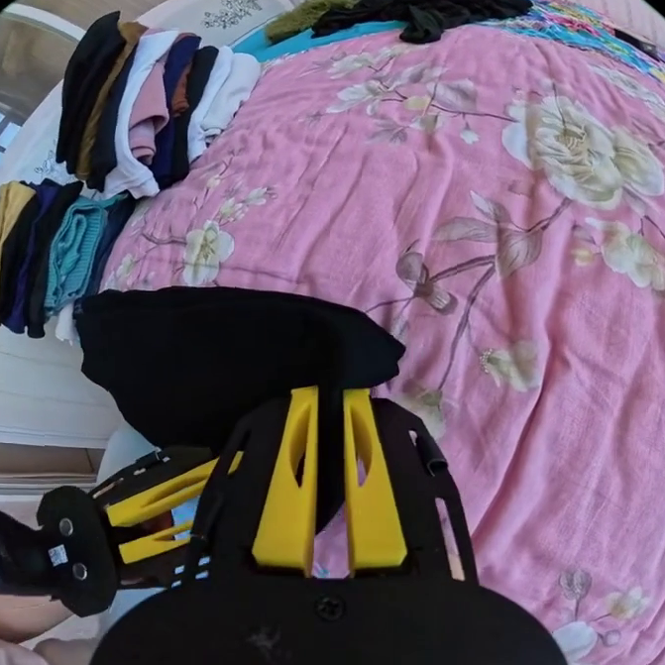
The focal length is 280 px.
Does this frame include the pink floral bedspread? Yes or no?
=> Yes
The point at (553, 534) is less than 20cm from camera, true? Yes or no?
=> Yes
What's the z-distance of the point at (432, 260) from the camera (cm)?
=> 18.0
